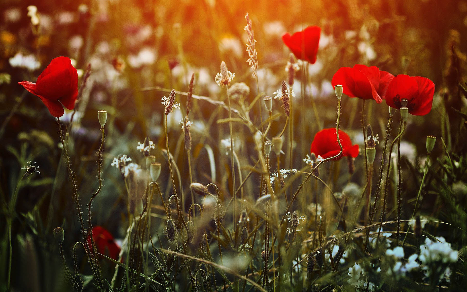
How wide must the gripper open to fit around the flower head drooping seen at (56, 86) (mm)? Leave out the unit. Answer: 60
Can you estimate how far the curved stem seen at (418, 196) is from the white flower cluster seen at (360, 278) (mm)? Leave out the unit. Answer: 100
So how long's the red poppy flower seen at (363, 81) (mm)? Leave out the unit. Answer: 60
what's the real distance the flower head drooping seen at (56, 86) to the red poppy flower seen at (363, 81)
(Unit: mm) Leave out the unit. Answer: 316
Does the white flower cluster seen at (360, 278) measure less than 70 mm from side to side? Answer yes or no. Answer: Yes
